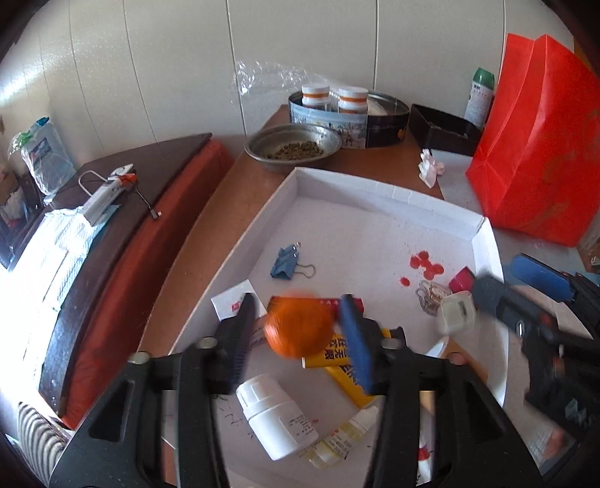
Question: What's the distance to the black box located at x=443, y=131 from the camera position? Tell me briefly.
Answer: Estimated at 32.7 centimeters.

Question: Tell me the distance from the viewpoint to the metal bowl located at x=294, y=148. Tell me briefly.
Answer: Its depth is about 38.1 centimeters.

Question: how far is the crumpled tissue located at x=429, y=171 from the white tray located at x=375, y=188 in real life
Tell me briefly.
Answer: Estimated: 14.0 centimeters.

